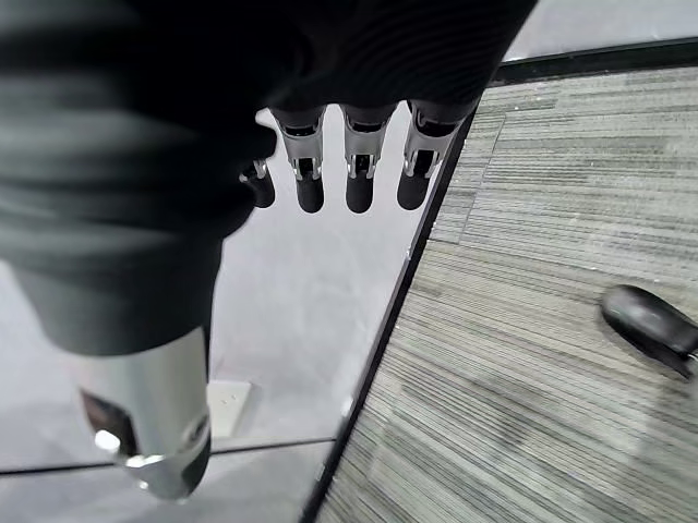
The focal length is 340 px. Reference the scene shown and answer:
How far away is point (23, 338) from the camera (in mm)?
317

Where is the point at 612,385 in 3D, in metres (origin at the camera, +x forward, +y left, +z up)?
(0.519, -0.429, -0.162)

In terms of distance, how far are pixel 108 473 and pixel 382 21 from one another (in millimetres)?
509

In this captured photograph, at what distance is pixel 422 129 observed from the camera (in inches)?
4.74

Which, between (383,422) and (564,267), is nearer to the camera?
(564,267)

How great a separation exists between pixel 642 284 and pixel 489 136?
434 millimetres

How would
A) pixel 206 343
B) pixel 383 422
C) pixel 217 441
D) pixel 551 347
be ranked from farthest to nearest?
pixel 383 422 > pixel 551 347 > pixel 217 441 > pixel 206 343

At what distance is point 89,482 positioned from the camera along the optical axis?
0.387m

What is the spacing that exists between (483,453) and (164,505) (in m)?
0.505

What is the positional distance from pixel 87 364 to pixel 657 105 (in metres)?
0.878

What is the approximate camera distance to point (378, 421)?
72.5 cm

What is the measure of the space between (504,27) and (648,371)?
24.72 inches

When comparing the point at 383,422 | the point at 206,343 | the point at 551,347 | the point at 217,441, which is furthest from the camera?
the point at 383,422

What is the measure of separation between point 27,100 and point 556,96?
915 mm

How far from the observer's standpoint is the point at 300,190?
0.183 metres

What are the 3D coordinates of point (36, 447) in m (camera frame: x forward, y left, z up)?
(0.342, 0.293, -0.169)

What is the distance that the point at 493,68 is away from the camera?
9.4cm

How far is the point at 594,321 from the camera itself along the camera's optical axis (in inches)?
21.92

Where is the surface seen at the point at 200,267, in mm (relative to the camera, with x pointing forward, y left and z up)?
(64, 24, 2)

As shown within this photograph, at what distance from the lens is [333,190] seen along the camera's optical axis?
539 mm

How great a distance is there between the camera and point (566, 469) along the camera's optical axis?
0.520 m

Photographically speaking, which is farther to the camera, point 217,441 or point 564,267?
point 564,267

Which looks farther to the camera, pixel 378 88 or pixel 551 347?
pixel 551 347
